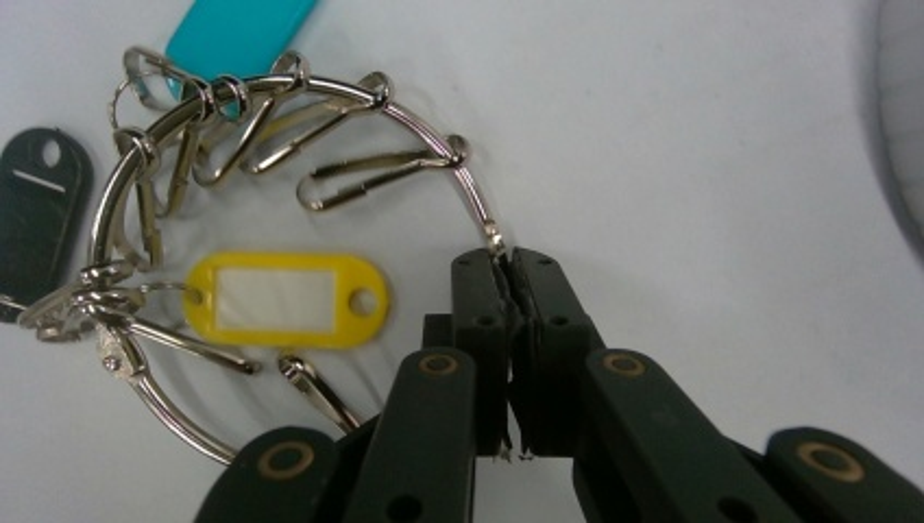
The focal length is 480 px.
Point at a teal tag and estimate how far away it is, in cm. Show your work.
Location: (234, 33)
Opposite edges: (171, 40), (290, 40)
Apparent size = 290 - 171 = 119 px
Actual size ≈ 2.7 cm
Distance = focal length · actual size / apparent size = 480 · 2.7 / 119 = 10.9 cm
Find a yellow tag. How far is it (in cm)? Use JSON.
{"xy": [286, 299], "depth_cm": 11.2}
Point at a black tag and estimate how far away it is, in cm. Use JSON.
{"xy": [38, 219], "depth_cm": 11.0}
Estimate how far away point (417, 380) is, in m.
0.066
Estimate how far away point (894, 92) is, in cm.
9.8
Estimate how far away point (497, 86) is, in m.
0.106
